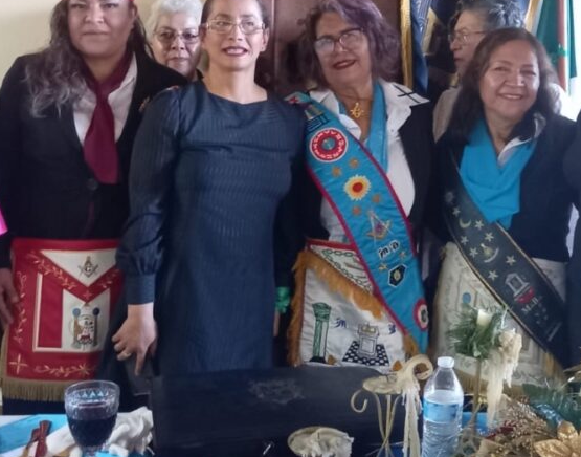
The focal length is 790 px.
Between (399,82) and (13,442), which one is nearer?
(13,442)

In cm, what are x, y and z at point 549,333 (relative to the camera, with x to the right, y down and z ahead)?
(53, 22, 164)

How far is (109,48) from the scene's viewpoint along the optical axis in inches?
64.0

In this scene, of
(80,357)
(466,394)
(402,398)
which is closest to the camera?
(402,398)

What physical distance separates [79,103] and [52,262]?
1.07 ft

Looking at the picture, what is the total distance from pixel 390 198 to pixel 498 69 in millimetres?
343

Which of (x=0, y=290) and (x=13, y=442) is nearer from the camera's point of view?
(x=13, y=442)

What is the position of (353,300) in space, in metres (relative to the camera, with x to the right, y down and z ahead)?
(0.13, 0.15, 1.69)

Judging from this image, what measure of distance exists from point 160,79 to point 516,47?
29.3 inches

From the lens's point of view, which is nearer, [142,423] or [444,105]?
[142,423]

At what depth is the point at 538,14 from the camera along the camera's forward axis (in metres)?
2.22

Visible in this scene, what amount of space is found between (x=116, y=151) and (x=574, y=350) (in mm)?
1016

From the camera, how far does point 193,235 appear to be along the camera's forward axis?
151 cm

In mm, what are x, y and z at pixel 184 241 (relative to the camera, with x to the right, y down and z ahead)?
(-202, 24, 1512)

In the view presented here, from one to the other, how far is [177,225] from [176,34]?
77 centimetres

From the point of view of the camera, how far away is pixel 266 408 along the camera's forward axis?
101cm

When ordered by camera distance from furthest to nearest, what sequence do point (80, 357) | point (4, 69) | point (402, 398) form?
point (4, 69) > point (80, 357) > point (402, 398)

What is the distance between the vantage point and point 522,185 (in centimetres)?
163

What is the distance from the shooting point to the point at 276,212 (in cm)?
166

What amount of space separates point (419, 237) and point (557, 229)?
0.96 feet

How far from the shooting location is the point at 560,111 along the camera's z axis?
1683 millimetres

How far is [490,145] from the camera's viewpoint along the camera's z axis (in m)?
1.64

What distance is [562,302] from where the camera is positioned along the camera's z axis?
164 centimetres
